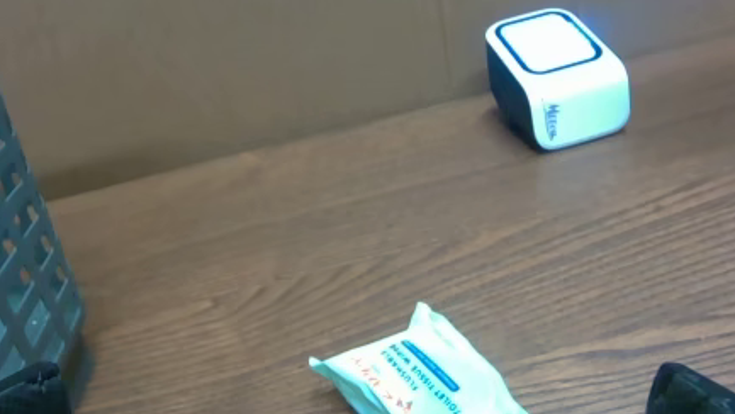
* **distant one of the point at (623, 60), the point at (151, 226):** The point at (623, 60)
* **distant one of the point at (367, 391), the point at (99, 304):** The point at (99, 304)
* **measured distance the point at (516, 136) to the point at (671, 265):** 213 mm
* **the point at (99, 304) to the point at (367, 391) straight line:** 261 mm
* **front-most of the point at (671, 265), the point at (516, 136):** The point at (671, 265)
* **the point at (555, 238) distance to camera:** 383 mm
